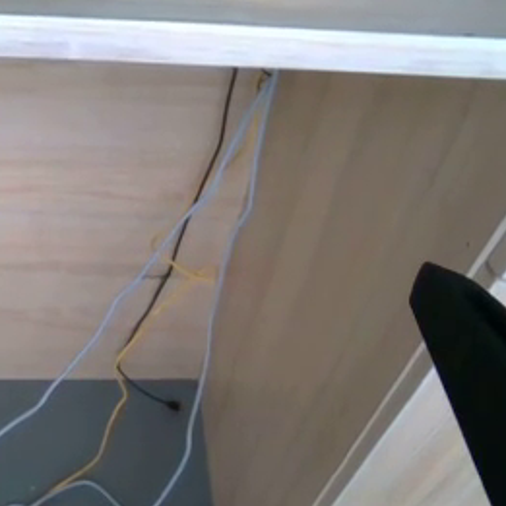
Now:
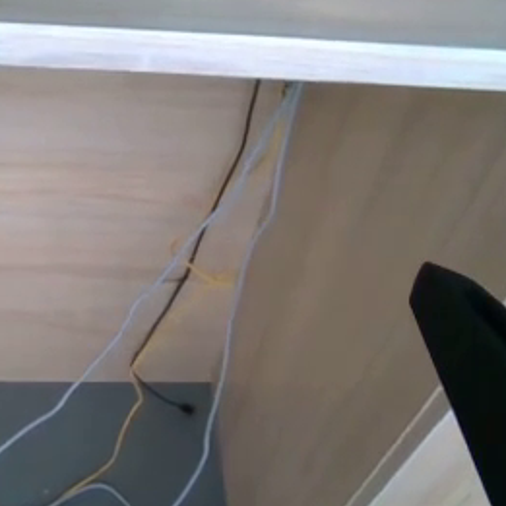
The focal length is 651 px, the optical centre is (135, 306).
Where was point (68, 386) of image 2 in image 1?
[50, 384]
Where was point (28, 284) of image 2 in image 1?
[11, 281]
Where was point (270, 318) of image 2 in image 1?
[250, 314]
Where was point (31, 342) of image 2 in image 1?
[17, 339]
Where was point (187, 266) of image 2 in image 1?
[169, 263]
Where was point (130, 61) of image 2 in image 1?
[58, 45]
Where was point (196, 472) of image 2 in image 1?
[182, 468]
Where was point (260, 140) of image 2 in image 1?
[238, 136]
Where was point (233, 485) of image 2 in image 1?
[217, 481]
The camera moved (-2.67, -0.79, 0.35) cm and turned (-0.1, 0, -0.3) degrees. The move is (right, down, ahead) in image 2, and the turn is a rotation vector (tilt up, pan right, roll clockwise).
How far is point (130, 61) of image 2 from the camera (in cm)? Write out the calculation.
Same point in image 1: (58, 45)
Lens distortion: small
Without the rotation = (58, 45) rotated by (0.1, 0, 0.3) degrees = (59, 43)
Disparity in x = 59 - 130 = -71 px
Pixels from centre = 59 - 135 = -76 px
Depth = (focal length * move right - pixels from centre * move ahead) / disparity = (651 * (-2.67) - (-76) * 0.35) / (-71) = (-1738.17 - (-26.6)) / (-71) = -1711.57 / (-71) = 24.1 cm
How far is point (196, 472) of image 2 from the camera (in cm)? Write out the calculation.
Same point in image 1: (182, 468)
Lens distortion: small
Without the rotation = (182, 468) rotated by (0.1, 0, 0.3) degrees = (181, 467)
Disparity in x = 181 - 196 = -15 px
Pixels from centre = 181 - 135 = 46 px
Depth = (focal length * move right - pixels from centre * move ahead) / disparity = (651 * (-2.67) - 46 * 0.35) / (-15) = (-1738.17 - 16.1) / (-15) = -1754.27 / (-15) = 117.0 cm
